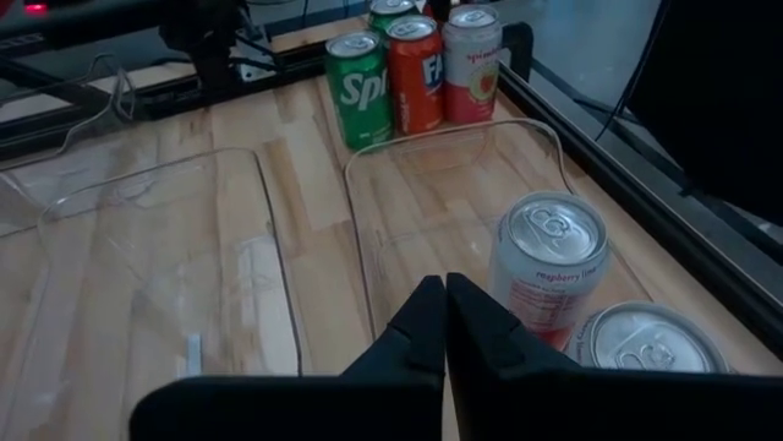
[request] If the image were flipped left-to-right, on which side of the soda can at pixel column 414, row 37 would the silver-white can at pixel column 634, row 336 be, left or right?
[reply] left
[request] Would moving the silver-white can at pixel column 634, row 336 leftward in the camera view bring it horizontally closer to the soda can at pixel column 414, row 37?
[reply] yes
